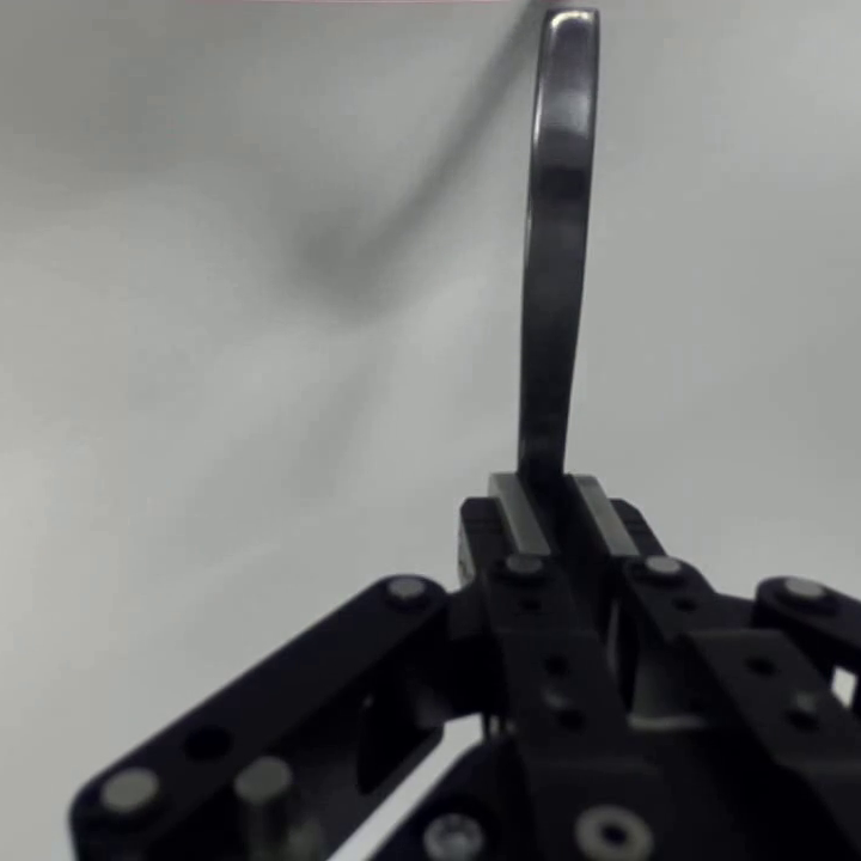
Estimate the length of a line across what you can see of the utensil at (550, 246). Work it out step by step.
Real size ~ 1.1 cm
Opposite edges: (525, 244), (586, 249)
Size in the image = sqrt((586 - 525)**2 + (249 - 244)**2) = 61 px
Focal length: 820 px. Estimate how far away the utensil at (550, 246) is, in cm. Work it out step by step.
Distance = focal length * real size / size in the image = 820 * 1.1 / 61 = 14.8 cm
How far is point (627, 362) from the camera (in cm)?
21.5
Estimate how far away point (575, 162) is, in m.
0.145
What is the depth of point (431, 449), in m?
0.214
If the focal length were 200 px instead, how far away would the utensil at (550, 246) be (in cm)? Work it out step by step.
Distance = focal length * real size / size in the image = 200 * 1.1 / 61 = 3.6 cm
